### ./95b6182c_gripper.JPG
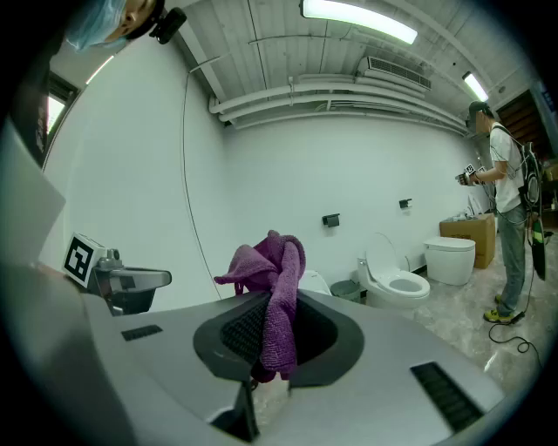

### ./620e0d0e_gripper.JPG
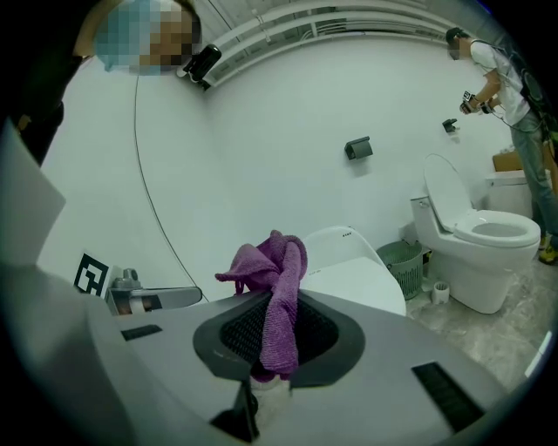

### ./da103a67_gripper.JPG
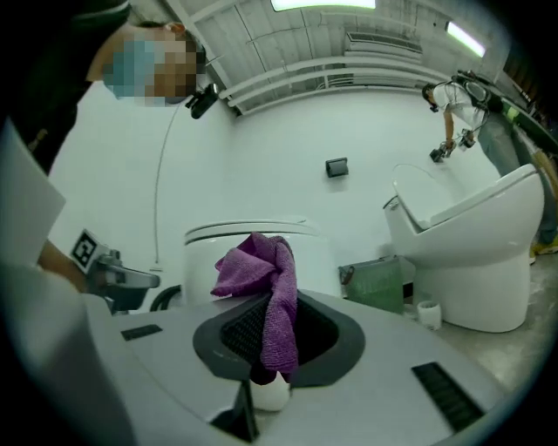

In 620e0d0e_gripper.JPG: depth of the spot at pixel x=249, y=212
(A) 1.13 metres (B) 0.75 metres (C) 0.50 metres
A
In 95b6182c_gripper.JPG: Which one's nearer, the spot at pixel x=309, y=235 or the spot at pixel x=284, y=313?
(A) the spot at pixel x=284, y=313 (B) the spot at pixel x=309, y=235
A
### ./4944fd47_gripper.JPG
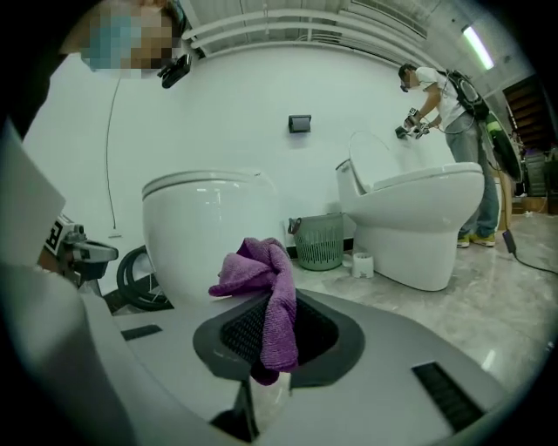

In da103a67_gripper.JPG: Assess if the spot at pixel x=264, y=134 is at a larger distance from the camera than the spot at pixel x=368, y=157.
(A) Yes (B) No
A
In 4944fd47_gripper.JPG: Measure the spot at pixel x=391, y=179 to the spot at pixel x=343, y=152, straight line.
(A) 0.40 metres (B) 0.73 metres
B
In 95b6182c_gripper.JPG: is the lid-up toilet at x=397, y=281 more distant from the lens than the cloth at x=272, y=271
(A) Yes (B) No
A
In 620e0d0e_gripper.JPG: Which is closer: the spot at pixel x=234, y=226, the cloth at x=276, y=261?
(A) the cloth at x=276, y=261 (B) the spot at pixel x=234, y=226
A
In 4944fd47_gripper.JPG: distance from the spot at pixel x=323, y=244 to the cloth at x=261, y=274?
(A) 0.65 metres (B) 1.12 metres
A
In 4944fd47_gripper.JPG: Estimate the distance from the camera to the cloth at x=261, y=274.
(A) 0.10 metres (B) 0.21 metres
A
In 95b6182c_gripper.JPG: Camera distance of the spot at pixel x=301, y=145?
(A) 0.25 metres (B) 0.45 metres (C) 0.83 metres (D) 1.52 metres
D
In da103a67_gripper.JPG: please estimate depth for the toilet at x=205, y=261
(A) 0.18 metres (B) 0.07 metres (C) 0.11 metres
A
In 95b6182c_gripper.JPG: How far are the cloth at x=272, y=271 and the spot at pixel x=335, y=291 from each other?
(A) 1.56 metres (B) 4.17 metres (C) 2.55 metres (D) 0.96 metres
A
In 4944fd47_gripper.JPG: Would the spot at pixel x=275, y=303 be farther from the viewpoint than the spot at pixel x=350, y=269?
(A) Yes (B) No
B
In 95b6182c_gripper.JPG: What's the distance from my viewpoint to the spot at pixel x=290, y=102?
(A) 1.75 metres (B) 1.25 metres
B
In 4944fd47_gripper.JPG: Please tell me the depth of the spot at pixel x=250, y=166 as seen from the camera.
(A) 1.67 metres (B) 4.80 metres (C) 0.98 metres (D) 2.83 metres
C
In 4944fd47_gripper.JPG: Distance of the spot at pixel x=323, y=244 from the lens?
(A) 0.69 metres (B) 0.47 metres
A
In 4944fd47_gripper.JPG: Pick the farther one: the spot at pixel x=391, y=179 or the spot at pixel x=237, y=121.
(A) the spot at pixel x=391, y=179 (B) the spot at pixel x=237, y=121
B
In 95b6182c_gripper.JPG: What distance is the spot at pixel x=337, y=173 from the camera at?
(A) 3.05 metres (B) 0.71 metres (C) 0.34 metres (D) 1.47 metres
D
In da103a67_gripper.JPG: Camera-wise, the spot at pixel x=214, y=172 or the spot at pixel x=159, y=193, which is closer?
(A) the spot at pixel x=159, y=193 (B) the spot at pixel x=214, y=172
A
